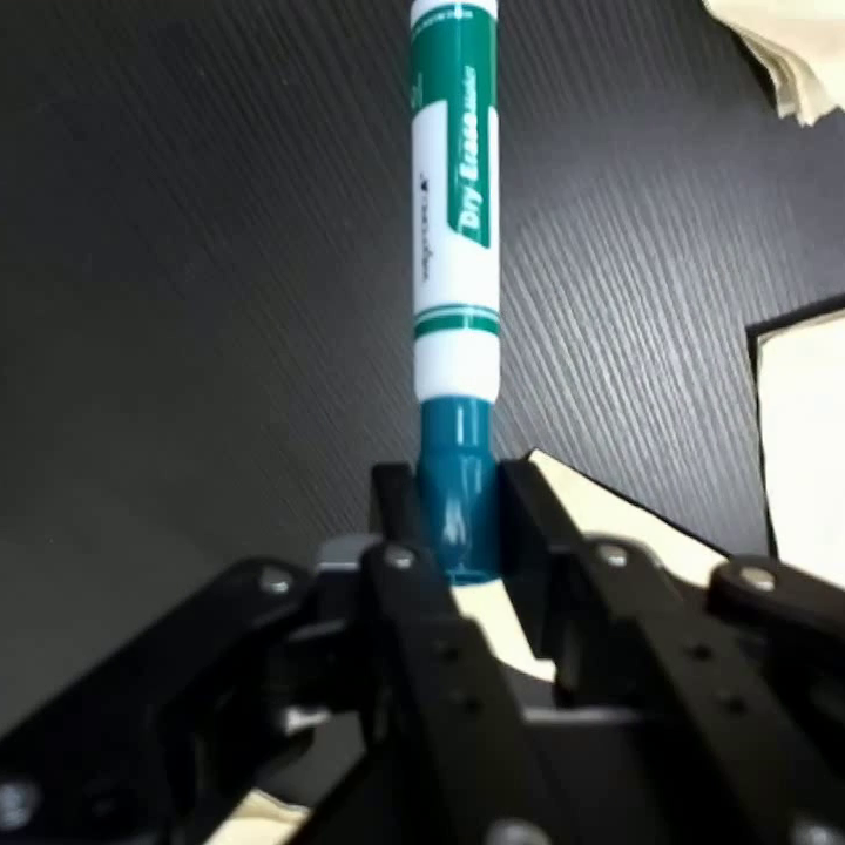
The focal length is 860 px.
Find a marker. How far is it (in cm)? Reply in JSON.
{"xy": [453, 262], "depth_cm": 16.1}
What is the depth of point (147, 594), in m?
0.407
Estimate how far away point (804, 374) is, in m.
0.361
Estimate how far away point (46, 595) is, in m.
0.404
